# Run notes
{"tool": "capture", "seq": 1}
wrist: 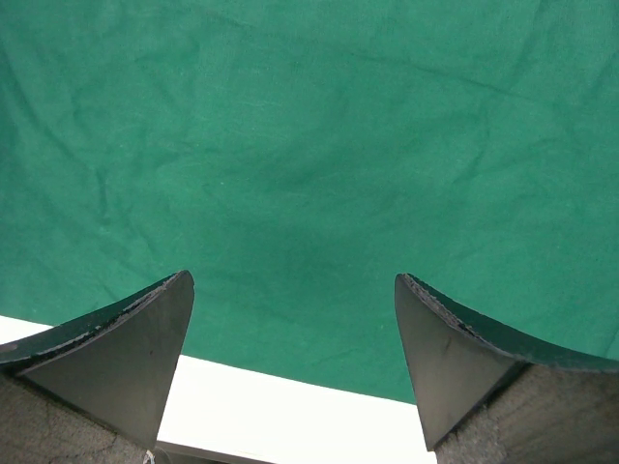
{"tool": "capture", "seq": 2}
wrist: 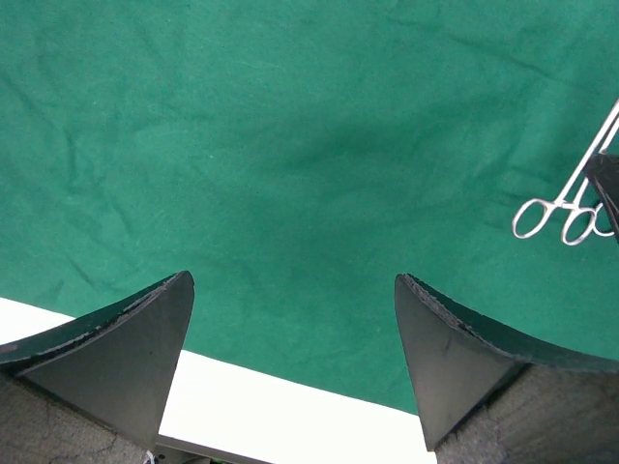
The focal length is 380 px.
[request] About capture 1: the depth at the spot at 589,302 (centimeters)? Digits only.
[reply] 34.5
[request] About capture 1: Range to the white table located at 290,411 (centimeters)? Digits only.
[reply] 37.2
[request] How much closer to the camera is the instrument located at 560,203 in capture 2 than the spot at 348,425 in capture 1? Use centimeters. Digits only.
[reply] 9.5
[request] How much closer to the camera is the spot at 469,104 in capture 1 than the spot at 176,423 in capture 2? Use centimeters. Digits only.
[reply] 4.6
